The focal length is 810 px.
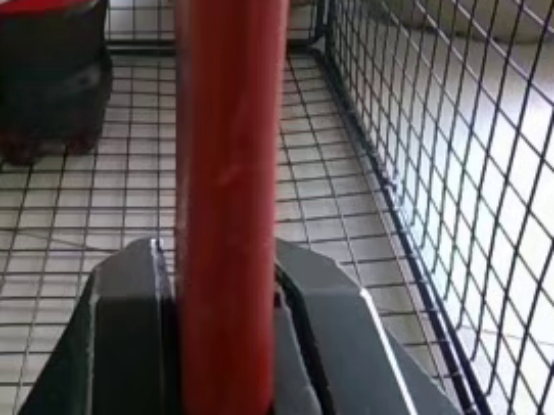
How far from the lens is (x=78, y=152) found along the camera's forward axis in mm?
308

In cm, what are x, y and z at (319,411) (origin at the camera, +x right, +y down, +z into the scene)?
(0.3, 1.6, 6.6)

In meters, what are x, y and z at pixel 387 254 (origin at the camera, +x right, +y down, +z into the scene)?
(0.035, 0.015, 0.277)

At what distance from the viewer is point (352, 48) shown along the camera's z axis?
379 mm

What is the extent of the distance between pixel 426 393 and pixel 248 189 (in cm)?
2.4

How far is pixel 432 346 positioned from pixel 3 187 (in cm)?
16.2

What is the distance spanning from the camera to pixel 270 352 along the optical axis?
65 mm

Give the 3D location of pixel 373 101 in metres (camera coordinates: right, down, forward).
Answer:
(0.039, -0.045, 0.350)

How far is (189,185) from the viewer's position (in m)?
0.06

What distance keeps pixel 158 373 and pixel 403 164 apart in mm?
258

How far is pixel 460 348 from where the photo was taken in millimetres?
241

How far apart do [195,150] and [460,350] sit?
0.19 m

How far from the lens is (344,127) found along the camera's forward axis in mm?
345

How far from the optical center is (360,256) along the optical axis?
277 mm

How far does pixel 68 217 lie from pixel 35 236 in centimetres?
1.6

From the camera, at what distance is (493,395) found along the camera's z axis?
0.740 feet

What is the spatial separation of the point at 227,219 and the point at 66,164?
10.43 inches

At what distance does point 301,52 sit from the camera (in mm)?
396
